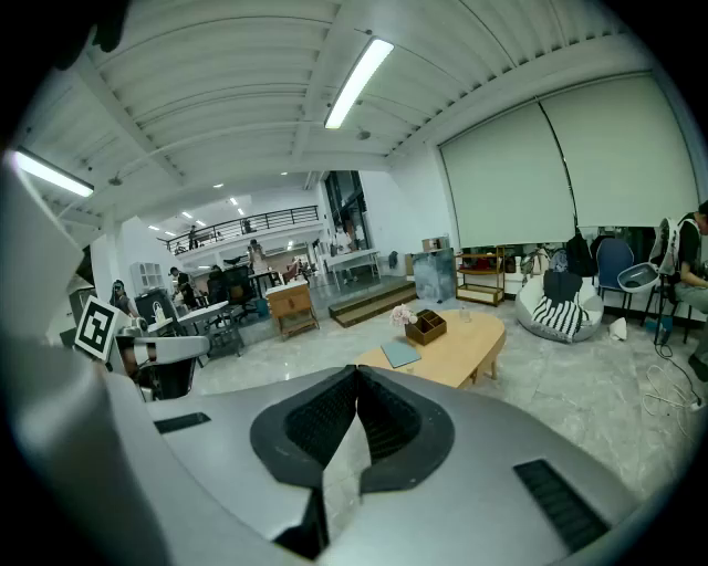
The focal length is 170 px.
**Question:** table visible?
**Answer:** yes

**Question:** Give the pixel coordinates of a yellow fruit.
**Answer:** I can't spot any yellow fruit.

